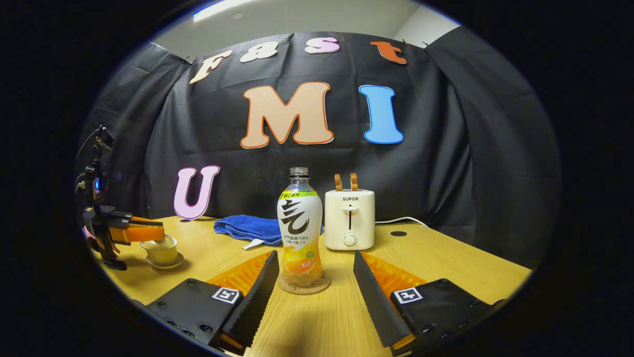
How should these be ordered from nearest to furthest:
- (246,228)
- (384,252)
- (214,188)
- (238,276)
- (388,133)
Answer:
(238,276) → (384,252) → (246,228) → (388,133) → (214,188)

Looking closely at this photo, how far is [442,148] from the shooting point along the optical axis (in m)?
0.578

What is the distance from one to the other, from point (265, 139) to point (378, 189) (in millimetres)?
501

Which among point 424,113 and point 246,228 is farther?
point 424,113

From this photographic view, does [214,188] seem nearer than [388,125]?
No

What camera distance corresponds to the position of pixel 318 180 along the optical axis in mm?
649

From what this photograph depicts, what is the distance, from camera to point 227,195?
0.687 meters

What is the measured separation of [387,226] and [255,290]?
590 millimetres

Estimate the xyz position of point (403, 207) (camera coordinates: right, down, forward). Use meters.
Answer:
(0.358, 0.133, 0.601)

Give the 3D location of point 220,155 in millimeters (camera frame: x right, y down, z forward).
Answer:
(-456, -125, 671)

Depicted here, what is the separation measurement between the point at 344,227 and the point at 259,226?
1.004 feet

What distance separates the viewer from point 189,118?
2.195 ft

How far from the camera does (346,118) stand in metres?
0.612

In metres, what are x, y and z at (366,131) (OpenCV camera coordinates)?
(0.199, -0.217, 0.613)

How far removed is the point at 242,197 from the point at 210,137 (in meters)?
0.382

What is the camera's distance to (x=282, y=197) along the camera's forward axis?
0.217m

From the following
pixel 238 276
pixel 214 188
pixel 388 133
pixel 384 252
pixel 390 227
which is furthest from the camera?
pixel 214 188

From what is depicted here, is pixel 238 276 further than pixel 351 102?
No

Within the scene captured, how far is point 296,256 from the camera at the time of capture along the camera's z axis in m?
0.201

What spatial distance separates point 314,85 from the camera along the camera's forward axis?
59.1cm

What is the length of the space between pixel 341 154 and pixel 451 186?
1.778ft

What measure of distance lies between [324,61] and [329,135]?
1.484 feet

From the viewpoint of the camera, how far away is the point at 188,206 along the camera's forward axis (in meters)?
0.623
